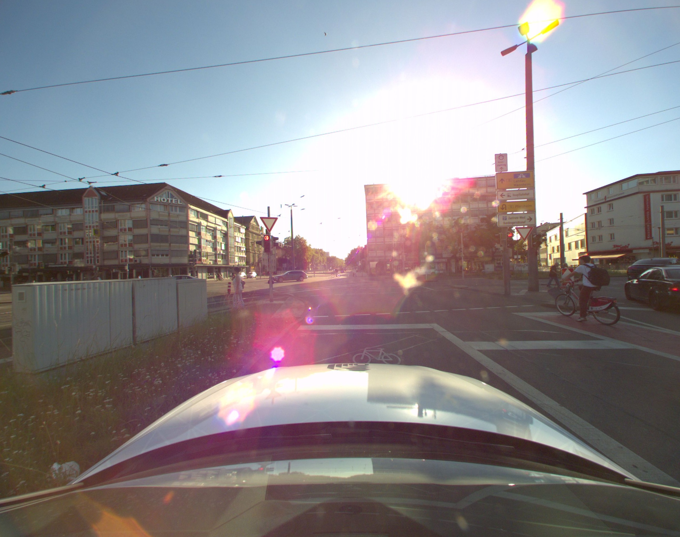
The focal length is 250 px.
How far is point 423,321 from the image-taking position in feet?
23.1

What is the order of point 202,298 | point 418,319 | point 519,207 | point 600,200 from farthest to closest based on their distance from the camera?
point 600,200, point 519,207, point 418,319, point 202,298

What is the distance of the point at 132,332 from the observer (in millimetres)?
4220

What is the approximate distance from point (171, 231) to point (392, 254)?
147 feet

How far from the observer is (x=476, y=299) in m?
11.4

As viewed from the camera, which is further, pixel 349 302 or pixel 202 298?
pixel 349 302

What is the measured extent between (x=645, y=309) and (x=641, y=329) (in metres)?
3.76

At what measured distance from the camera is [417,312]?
8.42 m

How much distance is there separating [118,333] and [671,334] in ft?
34.8

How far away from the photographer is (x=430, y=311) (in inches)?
346

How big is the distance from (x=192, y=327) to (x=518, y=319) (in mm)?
8265

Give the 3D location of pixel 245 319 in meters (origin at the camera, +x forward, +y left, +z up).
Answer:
(5.49, 2.15, -1.12)

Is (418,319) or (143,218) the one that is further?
(143,218)

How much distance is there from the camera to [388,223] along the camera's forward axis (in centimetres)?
5503

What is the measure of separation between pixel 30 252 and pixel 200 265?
32740mm

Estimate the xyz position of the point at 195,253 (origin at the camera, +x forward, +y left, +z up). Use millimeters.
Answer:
(52090, 30514, 2694)

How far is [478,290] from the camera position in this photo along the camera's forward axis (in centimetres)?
1482

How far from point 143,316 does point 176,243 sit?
5756cm

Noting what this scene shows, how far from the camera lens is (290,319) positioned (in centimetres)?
711

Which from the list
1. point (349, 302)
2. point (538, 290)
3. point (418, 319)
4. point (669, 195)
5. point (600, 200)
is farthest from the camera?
point (600, 200)

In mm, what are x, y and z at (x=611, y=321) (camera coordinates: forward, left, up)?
(6308, -6616, -1331)

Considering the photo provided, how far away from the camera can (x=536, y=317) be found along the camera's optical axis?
7.35m

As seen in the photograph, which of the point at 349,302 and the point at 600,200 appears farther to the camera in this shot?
the point at 600,200
